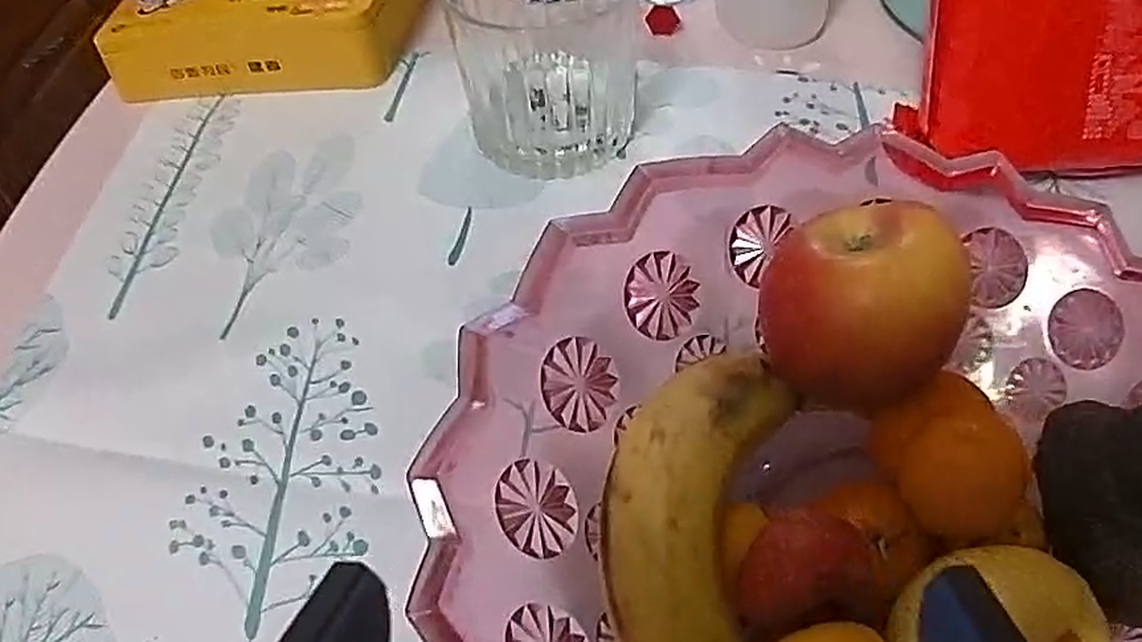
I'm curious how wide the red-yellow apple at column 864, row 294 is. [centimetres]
6.5 cm
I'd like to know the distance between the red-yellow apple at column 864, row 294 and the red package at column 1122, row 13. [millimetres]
206 mm
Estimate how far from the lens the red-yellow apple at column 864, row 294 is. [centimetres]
22.7 cm
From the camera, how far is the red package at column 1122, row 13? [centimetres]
28.7 cm
